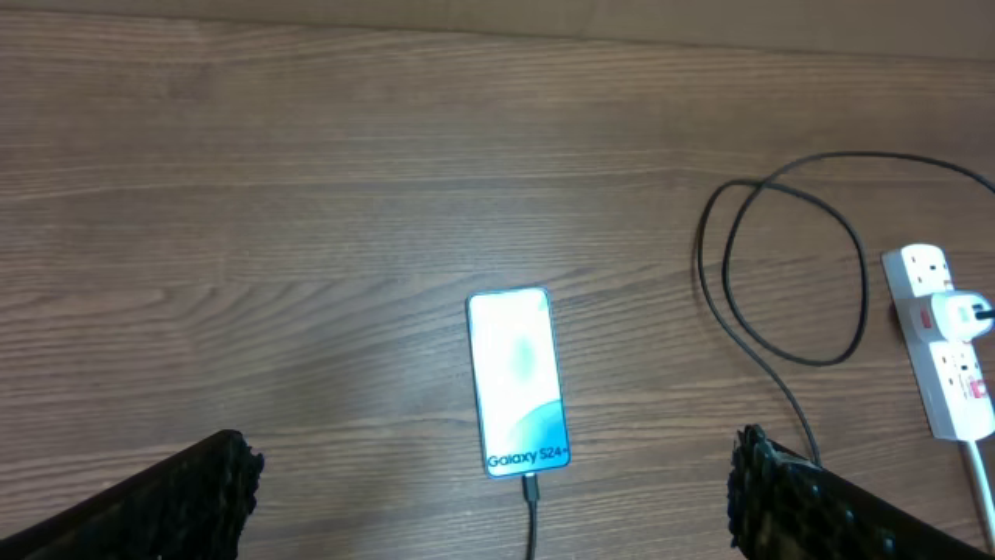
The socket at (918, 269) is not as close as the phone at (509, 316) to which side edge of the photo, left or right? left
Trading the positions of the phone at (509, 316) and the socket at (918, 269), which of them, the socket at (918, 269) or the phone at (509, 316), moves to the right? the phone
